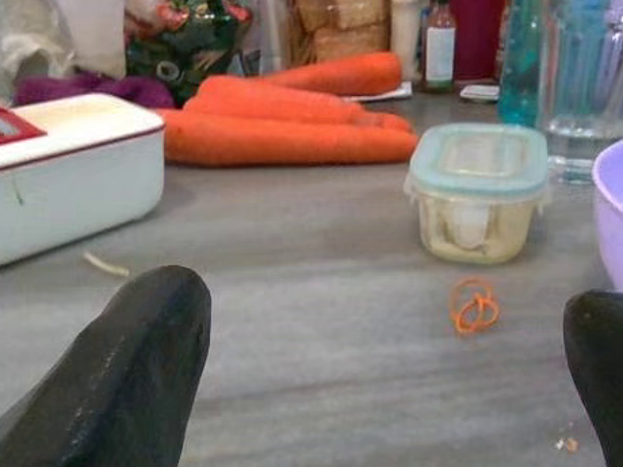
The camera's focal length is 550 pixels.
**Question:** What's the distance from my viewpoint to point <240, 382>?
**Answer:** 0.209m.

**Question:** Camera-to-point <54, 49> range?
**Answer:** 0.720m.

**Question:** Work out how far point <308, 0> is from the camera's viewpoint.
**Answer:** 0.577m.

**Question:** What is the depth value of point <430, 333>?
**Answer:** 0.226m.

